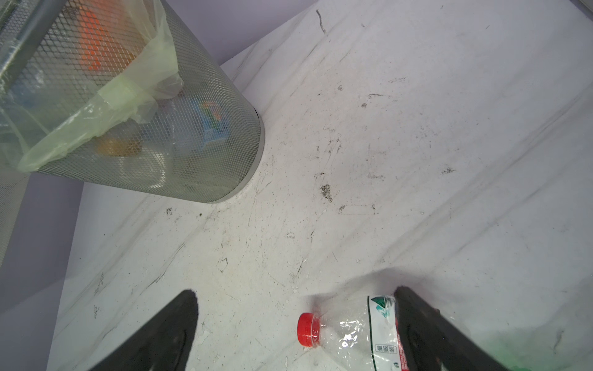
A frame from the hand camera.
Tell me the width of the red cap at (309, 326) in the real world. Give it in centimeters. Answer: 2.7 cm.
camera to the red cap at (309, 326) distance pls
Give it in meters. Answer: 0.242 m.
